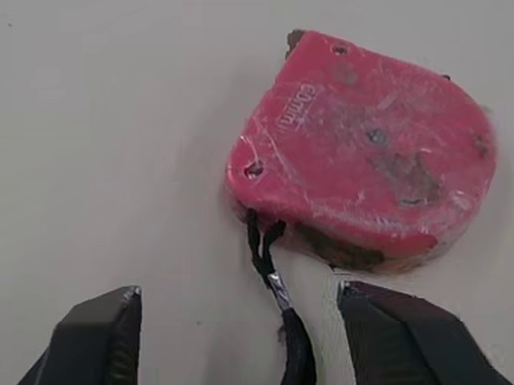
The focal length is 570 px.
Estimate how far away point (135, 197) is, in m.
0.148
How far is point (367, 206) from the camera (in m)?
0.127
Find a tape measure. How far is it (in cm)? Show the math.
Position in the image: (364, 165)
Endpoints: (260, 100), (474, 215)
Size in the image = sqrt((474 - 260)**2 + (215 - 100)**2) = 243 px
Real size ~ 5.7 cm
Depth = focal length * real size / size in the image = 570 * 5.7 / 243 = 13.4 cm
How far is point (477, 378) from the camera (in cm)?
6.5
